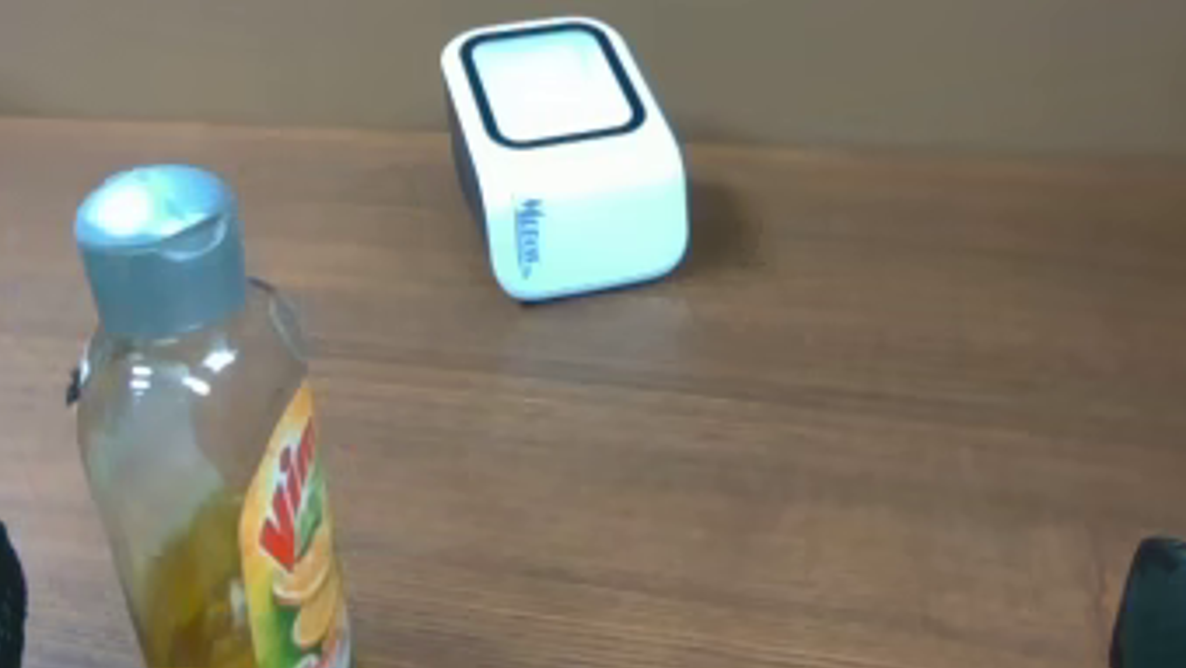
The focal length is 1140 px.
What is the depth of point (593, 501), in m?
0.379
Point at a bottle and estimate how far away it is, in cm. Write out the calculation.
Position in the image: (197, 407)
Edges: (101, 514), (321, 469)
Size in pixels = √((321 - 101)² + (514 - 469)²) = 225 px
Actual size ≈ 4.5 cm
Depth = focal length × actual size / size in pixels = 1140 × 4.5 / 225 = 22.8 cm
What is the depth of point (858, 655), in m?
0.317
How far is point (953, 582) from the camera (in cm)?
34.0
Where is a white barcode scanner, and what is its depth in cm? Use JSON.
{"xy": [568, 155], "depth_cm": 48.3}
